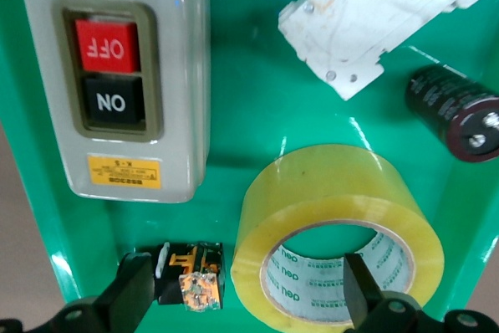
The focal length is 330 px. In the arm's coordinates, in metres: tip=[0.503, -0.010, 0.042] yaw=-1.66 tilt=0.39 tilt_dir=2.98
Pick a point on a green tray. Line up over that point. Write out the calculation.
Green tray: pixel (268, 97)
Spot straight below the gripper: (250, 255)
Error right in the picture ≈ 0.010 m
Error up in the picture ≈ 0.069 m
Picture right, in the arm's axes = (cos(yaw), sin(yaw)) = (cos(-1.66), sin(-1.66)) = (-0.089, -0.996)
Picture up, in the arm's axes = (-sin(yaw), cos(yaw)) = (0.996, -0.089)
Move = error right * picture right + error up * picture up = 0.010 * (-0.089, -0.996) + 0.069 * (0.996, -0.089) = (0.068, -0.016) m
Target = tip + move = (0.503, -0.010) + (0.068, -0.016) = (0.571, -0.026) m
Distance to move = sqrt(0.068^2 + (-0.016)^2) = 0.070 m
Lined up before the move (within 0.02 m)? 0.070 >= 0.02, so no
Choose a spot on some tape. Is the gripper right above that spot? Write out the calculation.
Tape: pixel (329, 184)
Spot straight below the gripper: (250, 255)
Error right in the picture ≈ 0.041 m
Error up in the picture ≈ 0.036 m
Picture right, in the arm's axes = (cos(yaw), sin(yaw)) = (cos(-1.66), sin(-1.66)) = (-0.089, -0.996)
Picture up, in the arm's axes = (-sin(yaw), cos(yaw)) = (0.996, -0.089)
Move = error right * picture right + error up * picture up = 0.041 * (-0.089, -0.996) + 0.036 * (0.996, -0.089) = (0.032, -0.044) m
Target = tip + move = (0.503, -0.010) + (0.032, -0.044) = (0.535, -0.054) m
Distance to move = sqrt(0.032^2 + (-0.044)^2) = 0.054 m
Lined up (within 0.02 m)? 0.054 >= 0.02, so no
